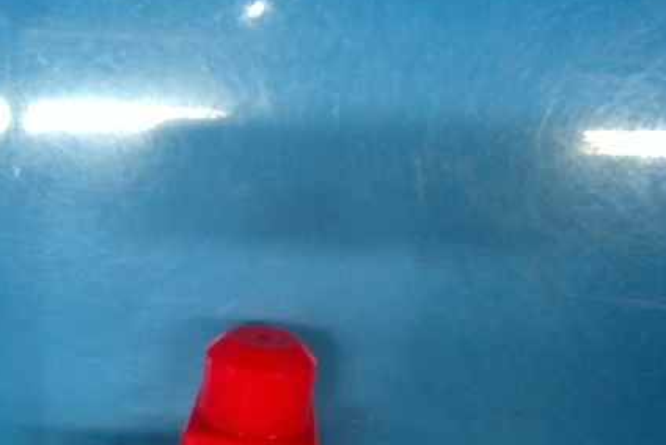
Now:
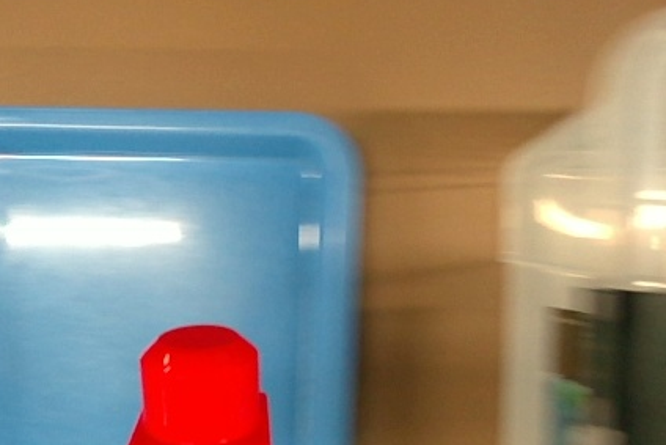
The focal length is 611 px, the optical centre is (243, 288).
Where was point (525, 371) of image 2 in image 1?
out of view
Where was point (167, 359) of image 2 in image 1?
moved
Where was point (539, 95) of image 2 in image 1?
out of view
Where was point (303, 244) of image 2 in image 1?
out of view
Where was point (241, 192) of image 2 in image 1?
[652, 14]
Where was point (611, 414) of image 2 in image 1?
out of view
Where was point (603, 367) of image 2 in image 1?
out of view
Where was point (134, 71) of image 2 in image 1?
out of view
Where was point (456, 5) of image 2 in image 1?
out of view
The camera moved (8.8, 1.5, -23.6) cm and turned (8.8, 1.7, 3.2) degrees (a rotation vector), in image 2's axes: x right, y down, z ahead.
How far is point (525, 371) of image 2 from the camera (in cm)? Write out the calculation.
Same point in image 1: out of view, so can't triangulate
Depth by eye: about 38.0 cm
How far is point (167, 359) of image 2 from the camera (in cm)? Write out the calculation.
Same point in image 1: it moved, so can't triangulate
Depth by eye: about 12.8 cm
